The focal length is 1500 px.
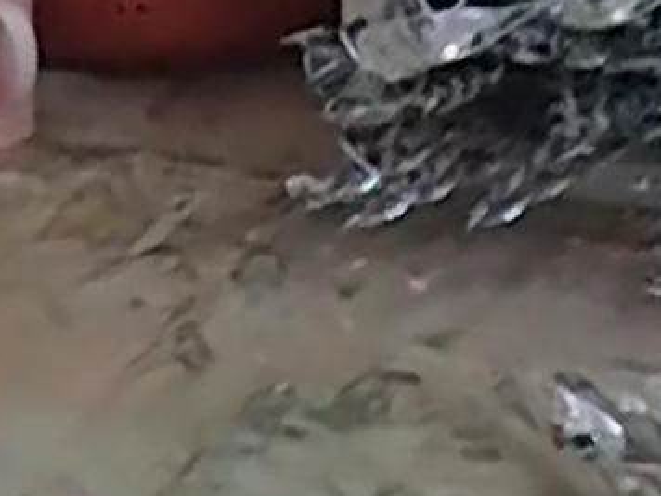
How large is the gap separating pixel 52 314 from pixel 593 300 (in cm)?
26.2

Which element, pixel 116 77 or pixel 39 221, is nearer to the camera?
pixel 39 221

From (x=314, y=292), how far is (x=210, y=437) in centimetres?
12.9

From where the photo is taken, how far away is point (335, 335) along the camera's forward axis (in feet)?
2.307

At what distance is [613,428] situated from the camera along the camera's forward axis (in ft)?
1.908

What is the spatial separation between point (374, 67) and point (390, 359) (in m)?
0.145

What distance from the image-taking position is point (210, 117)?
3.050 ft

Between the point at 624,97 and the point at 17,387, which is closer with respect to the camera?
the point at 17,387

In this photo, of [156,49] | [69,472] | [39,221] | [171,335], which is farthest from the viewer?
[156,49]

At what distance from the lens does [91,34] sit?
923 mm

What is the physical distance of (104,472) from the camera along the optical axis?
2.020 feet

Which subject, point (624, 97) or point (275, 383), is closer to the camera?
point (275, 383)

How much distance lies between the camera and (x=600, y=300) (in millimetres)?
741

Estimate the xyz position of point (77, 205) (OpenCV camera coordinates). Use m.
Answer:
(-0.140, -0.024, 0.823)

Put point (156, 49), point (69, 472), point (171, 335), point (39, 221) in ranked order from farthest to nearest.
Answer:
1. point (156, 49)
2. point (39, 221)
3. point (171, 335)
4. point (69, 472)

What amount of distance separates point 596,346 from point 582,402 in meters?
0.118

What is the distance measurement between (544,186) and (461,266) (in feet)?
0.188

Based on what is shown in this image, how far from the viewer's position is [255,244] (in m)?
0.780

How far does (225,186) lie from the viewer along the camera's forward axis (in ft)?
2.781

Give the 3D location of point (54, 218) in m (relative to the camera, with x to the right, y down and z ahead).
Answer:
(-0.151, -0.016, 0.811)

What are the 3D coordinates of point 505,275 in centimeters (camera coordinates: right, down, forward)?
(8.7, 1.4, 75.9)

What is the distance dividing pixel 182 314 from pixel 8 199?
166 millimetres

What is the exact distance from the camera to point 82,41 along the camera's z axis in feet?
3.041
